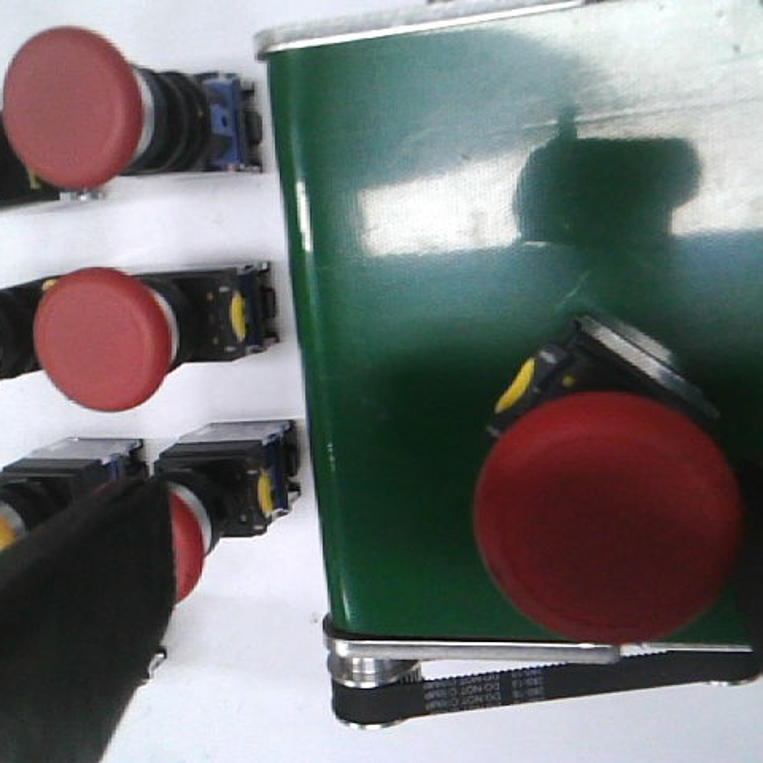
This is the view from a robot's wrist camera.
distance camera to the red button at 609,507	10.8 cm
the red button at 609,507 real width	3.7 cm
